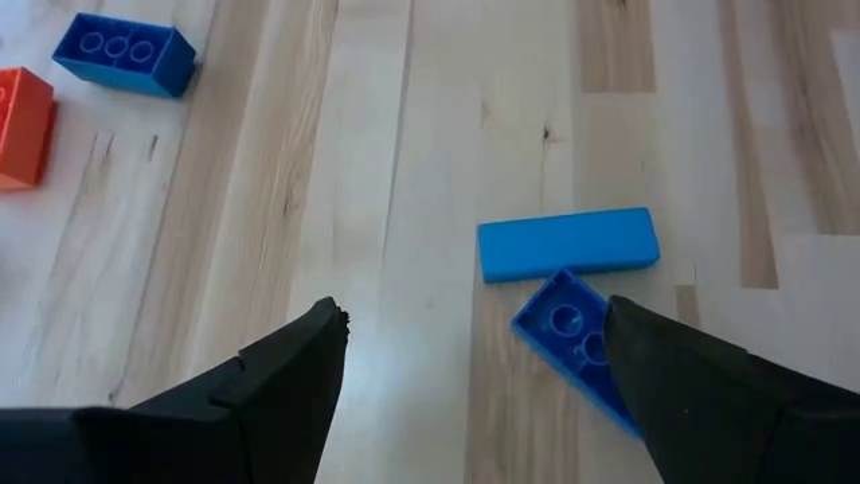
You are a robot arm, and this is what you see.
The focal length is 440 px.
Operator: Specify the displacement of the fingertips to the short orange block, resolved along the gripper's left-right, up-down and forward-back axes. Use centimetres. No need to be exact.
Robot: Looks like 23 cm left, 5 cm up and 15 cm forward.
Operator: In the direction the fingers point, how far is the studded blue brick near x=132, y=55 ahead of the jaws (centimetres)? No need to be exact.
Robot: 16 cm along the approach axis.
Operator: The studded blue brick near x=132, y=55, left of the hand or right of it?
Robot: The studded blue brick near x=132, y=55? left.
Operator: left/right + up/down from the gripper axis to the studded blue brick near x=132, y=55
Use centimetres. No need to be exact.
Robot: To center the studded blue brick near x=132, y=55 on the tool axis, the gripper moves 17 cm left and 7 cm up.
